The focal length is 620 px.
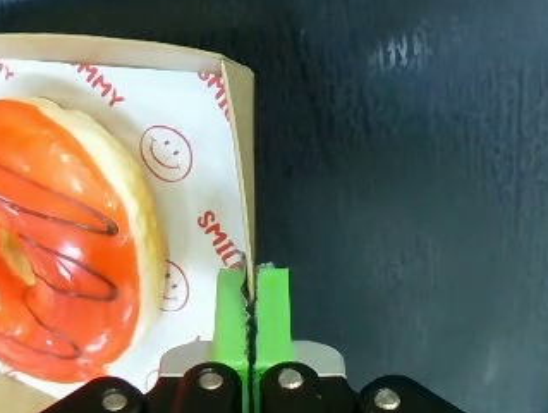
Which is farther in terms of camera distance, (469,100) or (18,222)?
(469,100)

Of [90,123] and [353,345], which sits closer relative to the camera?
[90,123]

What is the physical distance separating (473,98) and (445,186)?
33 millimetres

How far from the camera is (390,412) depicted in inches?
3.80

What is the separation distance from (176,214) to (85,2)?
0.082 metres

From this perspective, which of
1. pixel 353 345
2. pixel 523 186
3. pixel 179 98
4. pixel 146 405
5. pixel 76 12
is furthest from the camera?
pixel 353 345

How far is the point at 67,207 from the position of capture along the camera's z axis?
15.3 centimetres

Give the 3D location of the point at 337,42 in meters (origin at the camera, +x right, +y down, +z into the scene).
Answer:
(0.021, -0.052, 0.194)

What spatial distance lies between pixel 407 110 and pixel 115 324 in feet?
0.378

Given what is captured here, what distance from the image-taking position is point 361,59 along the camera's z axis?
0.645 feet

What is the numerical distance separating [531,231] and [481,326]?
0.045 m

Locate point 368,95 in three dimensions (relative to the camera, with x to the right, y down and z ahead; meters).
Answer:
(0.031, -0.036, 0.202)

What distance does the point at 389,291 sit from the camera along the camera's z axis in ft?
0.771

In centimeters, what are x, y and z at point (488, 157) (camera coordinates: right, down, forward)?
(7.6, -1.6, 21.0)

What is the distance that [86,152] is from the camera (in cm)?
15.1

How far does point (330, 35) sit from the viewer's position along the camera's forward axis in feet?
0.635

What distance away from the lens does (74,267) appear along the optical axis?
0.522 feet

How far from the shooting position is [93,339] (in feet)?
0.554

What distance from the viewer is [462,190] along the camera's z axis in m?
0.216

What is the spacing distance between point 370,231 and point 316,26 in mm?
76

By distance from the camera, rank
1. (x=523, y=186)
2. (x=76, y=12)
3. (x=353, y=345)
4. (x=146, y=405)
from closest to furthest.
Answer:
(x=146, y=405)
(x=76, y=12)
(x=523, y=186)
(x=353, y=345)

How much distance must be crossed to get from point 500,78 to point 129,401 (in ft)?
0.525

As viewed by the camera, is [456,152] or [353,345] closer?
[456,152]
